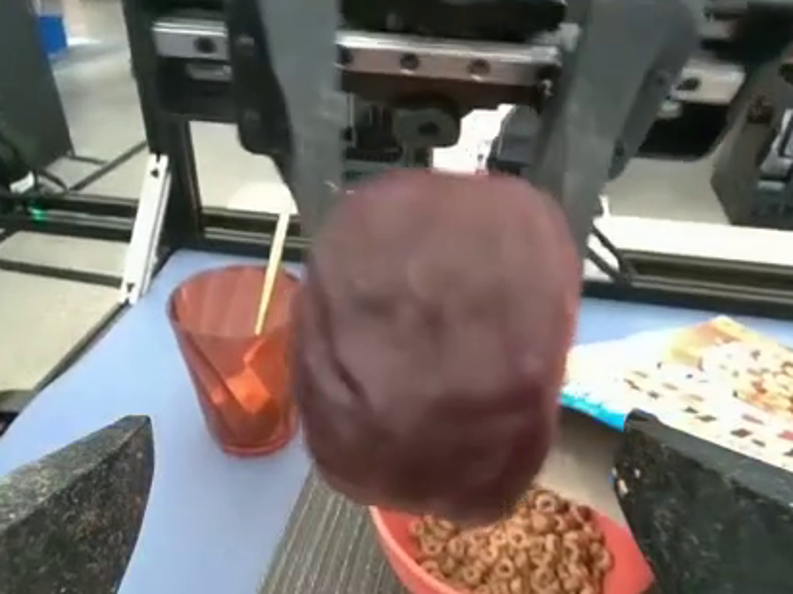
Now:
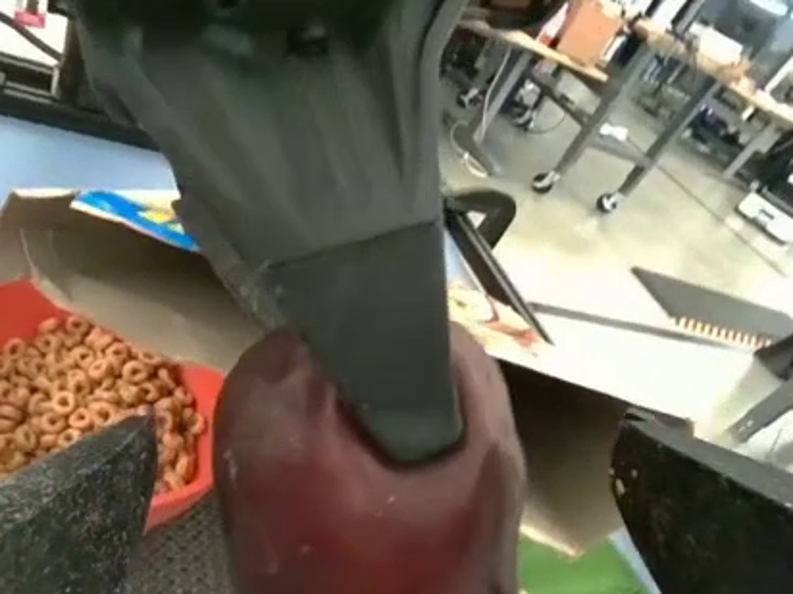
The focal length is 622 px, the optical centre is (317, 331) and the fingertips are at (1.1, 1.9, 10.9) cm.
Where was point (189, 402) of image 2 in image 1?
[597, 538]
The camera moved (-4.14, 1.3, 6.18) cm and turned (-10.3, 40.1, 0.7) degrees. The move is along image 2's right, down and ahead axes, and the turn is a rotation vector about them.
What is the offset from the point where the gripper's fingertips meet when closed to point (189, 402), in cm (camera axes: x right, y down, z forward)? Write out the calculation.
Same point in image 1: (597, 538)
Lens distortion: small
Without the rotation = (597, 538) rotated by (10.3, -40.1, -0.7) degrees = (139, 408)
Shift in x = 139 - 189 = -50 px
Pixels from centre = 139 - 317 = -178 px
Depth = (focal length * move right - pixels from centre * move ahead) / shift = (622 * (-4.14) - (-178) * 6.18) / (-50) = (-2575.08 - (-1100.04)) / (-50) = -1475.04 / (-50) = 29.5 cm
Right of the camera = (x - centre x) * depth / focal length = (189 - 317) * 29.5 / 622 = -6.1 cm
Down from the camera = (y - centre y) * depth / focal length = (402 - 331) * 29.5 / 622 = 3.4 cm
Offset = (right, down, depth) - fingertips = (-6.1, 3.4, 29.5) - (1.1, 1.9, 10.9) = (-7.2, 1.5, 18.6) cm
Would the fingertips close on that exact spot? no
